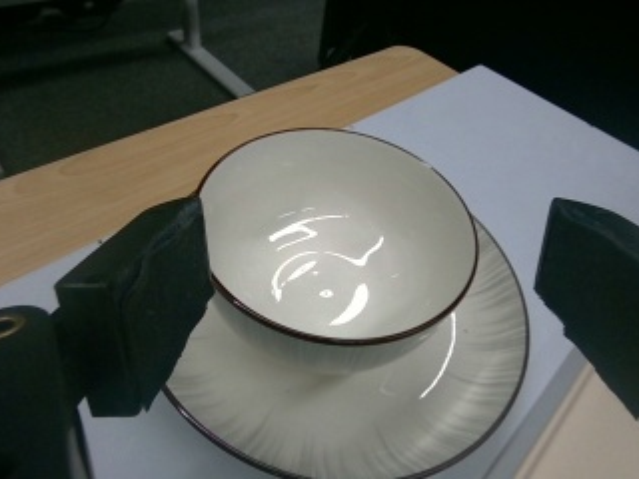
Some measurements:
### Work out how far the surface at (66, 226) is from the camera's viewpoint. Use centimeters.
27.5 centimeters.

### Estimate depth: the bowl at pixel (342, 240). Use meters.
0.214 meters.

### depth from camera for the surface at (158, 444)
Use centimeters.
18.1 centimeters.

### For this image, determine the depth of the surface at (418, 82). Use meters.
0.437 meters.

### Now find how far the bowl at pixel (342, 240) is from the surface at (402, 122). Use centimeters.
18.1 centimeters.

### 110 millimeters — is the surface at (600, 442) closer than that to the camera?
No.

